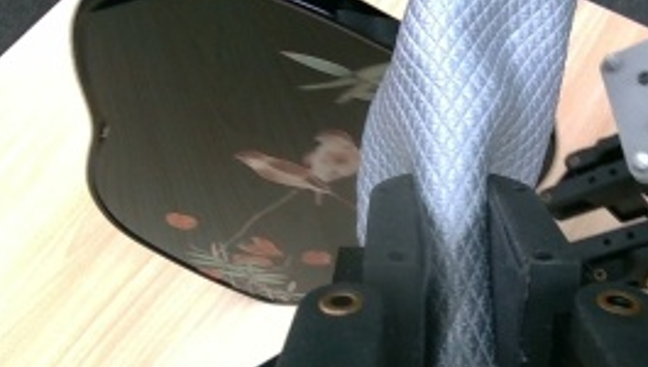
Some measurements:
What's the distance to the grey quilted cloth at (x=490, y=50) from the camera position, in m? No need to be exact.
0.10
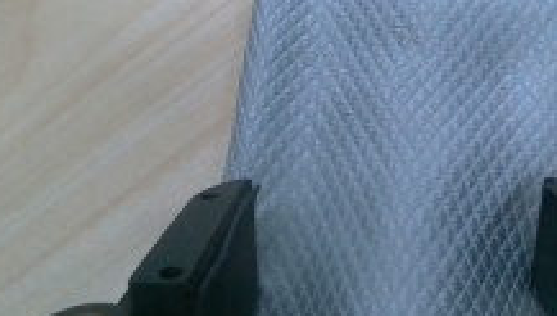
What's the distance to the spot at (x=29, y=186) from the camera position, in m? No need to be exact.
0.13
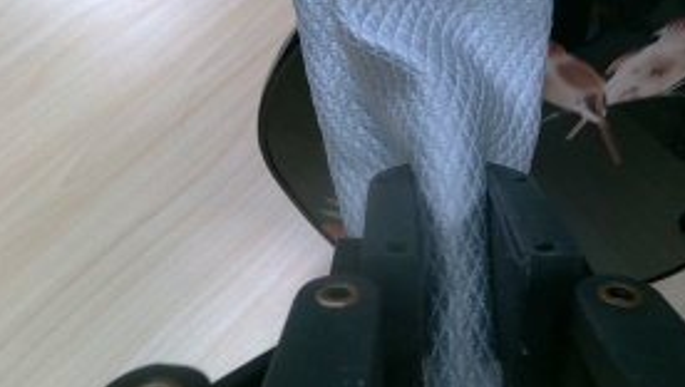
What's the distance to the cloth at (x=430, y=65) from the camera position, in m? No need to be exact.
0.09
